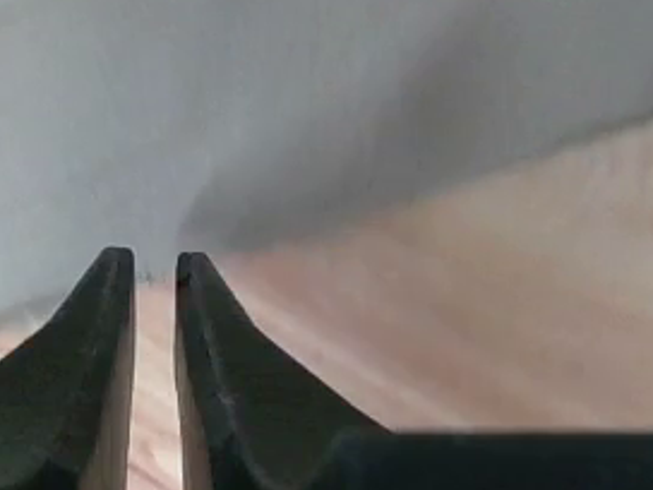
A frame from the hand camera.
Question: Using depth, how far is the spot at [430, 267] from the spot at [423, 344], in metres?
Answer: The spot at [430, 267] and the spot at [423, 344] are 0.016 metres apart.

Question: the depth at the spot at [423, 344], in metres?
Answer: The distance between the lens and the spot at [423, 344] is 0.185 metres.

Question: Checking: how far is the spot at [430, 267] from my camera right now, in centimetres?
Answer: In this image, the depth of the spot at [430, 267] is roughly 17.9 centimetres.

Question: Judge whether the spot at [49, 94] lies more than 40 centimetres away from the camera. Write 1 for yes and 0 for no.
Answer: 0

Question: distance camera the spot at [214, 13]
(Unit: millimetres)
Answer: In camera coordinates, the spot at [214, 13] has a depth of 160 millimetres.

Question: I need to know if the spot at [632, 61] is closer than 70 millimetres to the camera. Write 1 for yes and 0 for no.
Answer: 0

